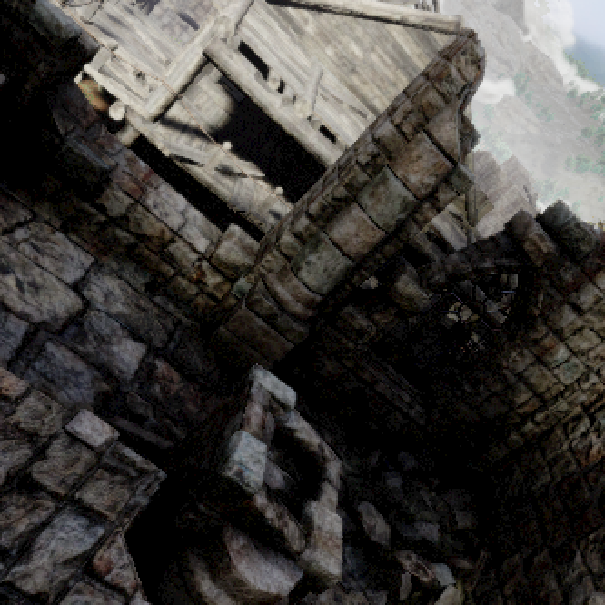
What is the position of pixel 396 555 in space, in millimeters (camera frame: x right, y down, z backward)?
(1356, 3619, -7846)

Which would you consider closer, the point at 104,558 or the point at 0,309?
the point at 104,558

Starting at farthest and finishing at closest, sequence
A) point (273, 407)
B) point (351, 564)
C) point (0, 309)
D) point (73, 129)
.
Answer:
point (73, 129) > point (351, 564) > point (0, 309) > point (273, 407)

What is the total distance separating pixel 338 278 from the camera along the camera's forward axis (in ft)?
27.6

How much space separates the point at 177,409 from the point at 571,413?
662 cm

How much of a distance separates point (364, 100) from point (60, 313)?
11.3 metres

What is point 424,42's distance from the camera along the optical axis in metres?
15.3

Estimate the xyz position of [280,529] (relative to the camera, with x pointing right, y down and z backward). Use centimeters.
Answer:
(-15, 169, -417)

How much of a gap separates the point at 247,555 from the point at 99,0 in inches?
559

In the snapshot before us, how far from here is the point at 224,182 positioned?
46.7ft

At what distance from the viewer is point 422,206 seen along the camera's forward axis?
26.6ft

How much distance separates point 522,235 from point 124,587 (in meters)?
7.16

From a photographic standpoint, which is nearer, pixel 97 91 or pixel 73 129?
pixel 73 129

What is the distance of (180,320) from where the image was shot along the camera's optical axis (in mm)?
8803

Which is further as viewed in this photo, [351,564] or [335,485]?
[351,564]

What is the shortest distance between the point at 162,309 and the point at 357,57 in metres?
9.90

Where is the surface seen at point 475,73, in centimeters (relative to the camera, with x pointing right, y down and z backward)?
(215, -277, -735)

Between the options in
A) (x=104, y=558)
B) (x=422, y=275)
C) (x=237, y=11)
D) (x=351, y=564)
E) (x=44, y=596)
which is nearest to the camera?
(x=44, y=596)

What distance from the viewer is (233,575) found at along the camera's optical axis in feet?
12.8

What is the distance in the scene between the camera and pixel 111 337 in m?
7.47

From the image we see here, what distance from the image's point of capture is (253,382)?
4.91m

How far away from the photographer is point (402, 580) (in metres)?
7.44

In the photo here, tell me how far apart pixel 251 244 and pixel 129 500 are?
19.4 feet
